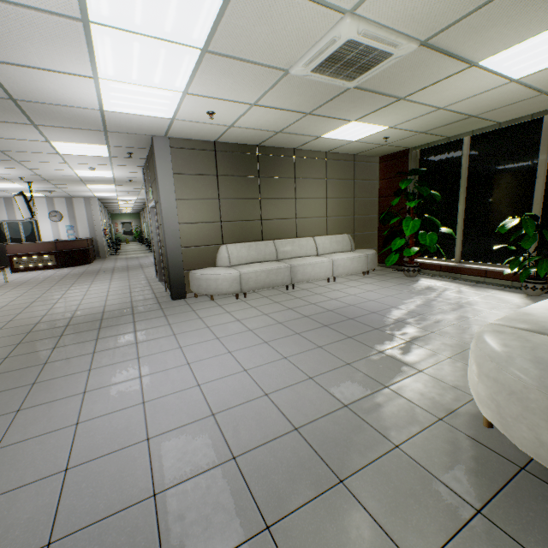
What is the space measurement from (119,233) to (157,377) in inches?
1303

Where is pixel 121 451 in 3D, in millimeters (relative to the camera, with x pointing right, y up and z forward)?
(-1093, -1271, 1960)

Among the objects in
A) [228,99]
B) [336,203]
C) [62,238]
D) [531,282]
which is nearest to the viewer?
[228,99]

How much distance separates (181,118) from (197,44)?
2.01 m

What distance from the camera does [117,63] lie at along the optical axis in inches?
115

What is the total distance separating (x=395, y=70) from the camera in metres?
3.33

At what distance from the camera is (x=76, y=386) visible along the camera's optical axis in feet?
9.21

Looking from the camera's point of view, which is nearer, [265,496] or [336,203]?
[265,496]

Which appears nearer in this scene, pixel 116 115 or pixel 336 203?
pixel 116 115

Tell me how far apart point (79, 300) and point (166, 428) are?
17.9 feet

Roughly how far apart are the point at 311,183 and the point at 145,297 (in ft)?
16.2

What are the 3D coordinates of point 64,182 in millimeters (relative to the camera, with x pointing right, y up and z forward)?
(-7527, 3279, 9852)

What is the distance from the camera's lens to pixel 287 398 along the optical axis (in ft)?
8.05

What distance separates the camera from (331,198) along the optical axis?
296 inches

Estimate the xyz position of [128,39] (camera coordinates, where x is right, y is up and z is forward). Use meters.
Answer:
(-1.35, 2.19, 2.56)

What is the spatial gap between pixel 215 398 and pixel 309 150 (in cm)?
635

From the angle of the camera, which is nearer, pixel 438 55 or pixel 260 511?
pixel 260 511

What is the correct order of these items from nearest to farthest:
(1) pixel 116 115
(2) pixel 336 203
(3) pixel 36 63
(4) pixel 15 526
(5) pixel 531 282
1. (4) pixel 15 526
2. (3) pixel 36 63
3. (1) pixel 116 115
4. (5) pixel 531 282
5. (2) pixel 336 203

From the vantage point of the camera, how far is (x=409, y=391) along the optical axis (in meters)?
2.46

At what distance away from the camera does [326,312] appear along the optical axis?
4637mm

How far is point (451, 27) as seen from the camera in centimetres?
261

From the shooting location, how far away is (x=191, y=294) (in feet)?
19.9

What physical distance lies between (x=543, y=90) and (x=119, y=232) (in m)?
34.6
